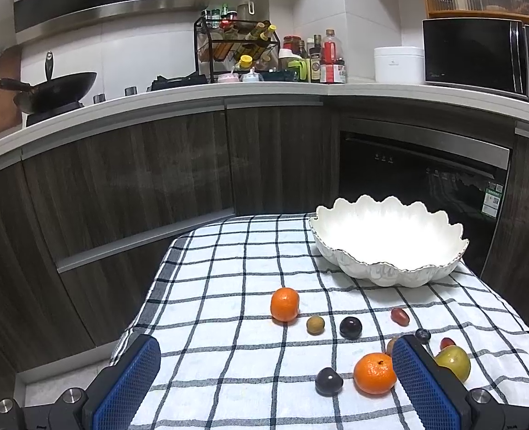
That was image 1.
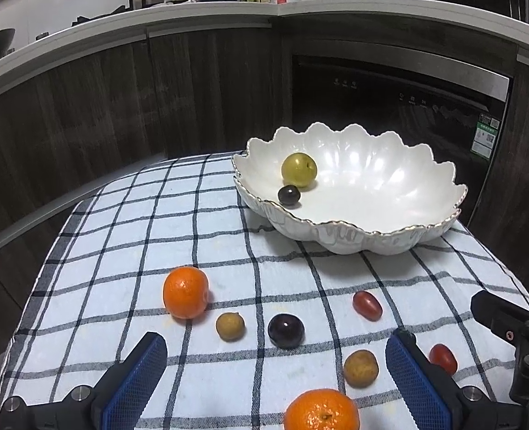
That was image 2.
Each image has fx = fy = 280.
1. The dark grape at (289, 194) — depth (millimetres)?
344 millimetres.
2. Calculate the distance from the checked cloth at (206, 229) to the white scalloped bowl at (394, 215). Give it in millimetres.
236 millimetres.
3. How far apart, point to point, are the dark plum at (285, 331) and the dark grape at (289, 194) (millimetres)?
186 millimetres.
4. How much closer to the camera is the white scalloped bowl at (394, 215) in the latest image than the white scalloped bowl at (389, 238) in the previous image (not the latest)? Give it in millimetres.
206 millimetres.
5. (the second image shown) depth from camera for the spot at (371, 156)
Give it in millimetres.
419 millimetres.
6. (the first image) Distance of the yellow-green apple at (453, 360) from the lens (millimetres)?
205 millimetres.
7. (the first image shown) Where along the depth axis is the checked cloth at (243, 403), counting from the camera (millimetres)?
235 millimetres.
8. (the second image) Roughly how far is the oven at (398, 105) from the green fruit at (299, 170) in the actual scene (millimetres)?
369 millimetres.
